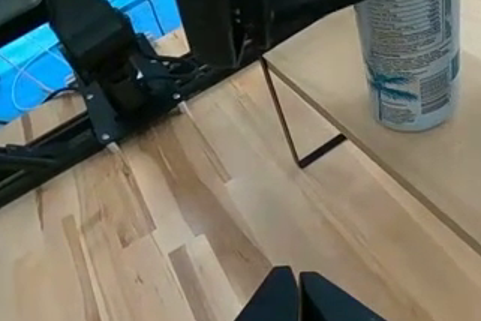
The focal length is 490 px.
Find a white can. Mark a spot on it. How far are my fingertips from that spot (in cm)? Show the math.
Where the fingertips would meet: at (308, 287), depth ~ 10.9 cm
White can: at (409, 17), depth ~ 25.4 cm
Forward = object depth - fingertip depth = 25.4 - 10.9 = 14.5 cm
Right of the fingertips ~ 6.7 cm
Down from the fingertips ~ -11.7 cm
Straight-line distance = sqrt(forward**2 + right**2 + down**2) = sqrt(14.5**2 + 6.7**2 + (-11.7)**2) = 19.8 cm
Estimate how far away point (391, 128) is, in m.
0.325
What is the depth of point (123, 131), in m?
0.644
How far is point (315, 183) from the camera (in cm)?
51.4
